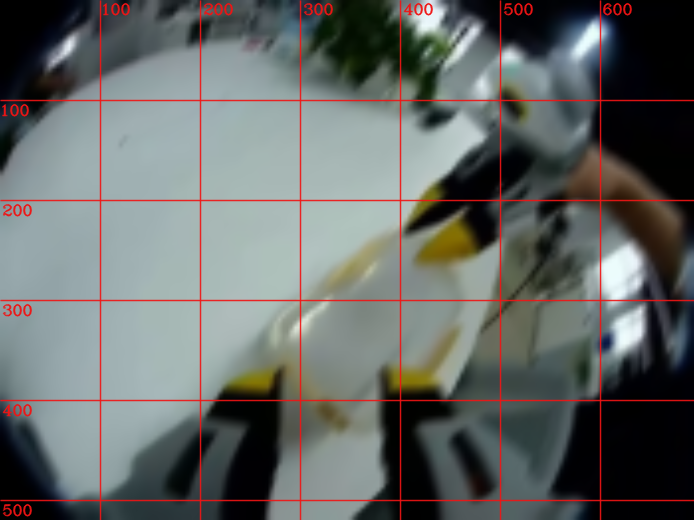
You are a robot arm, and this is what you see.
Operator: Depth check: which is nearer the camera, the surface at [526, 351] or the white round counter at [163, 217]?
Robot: The white round counter at [163, 217].
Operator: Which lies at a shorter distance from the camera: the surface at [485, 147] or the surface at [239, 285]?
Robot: The surface at [485, 147].
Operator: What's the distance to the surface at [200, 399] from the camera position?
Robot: 14.4 centimetres.
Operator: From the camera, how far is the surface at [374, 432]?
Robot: 18.5 centimetres.
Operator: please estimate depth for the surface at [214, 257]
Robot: 20.5 centimetres.
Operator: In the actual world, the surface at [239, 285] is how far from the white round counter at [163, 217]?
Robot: 12.4 centimetres.
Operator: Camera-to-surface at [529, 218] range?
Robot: 11.1 centimetres.
